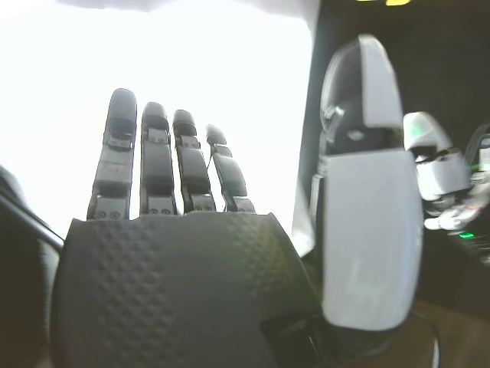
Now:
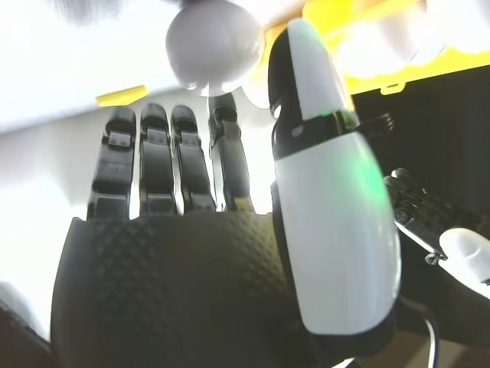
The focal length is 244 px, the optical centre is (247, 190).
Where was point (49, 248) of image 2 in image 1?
[21, 45]
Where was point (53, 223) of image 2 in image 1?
[33, 17]
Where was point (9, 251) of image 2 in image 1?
out of view
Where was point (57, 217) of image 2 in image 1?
[39, 12]
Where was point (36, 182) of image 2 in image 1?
out of view
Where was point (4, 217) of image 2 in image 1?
out of view
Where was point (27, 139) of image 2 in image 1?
out of view
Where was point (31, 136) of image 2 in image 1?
out of view
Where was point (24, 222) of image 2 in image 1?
out of view
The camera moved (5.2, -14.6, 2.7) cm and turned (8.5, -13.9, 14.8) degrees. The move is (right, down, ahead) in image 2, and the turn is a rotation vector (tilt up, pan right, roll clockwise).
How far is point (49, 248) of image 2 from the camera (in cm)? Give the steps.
In image 1: (21, 45)
Lens distortion: too large to triangulate
Depth ≈ 33.6 cm
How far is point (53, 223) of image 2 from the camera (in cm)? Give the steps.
In image 1: (33, 17)
Lens distortion: too large to triangulate
Depth ≈ 33.5 cm
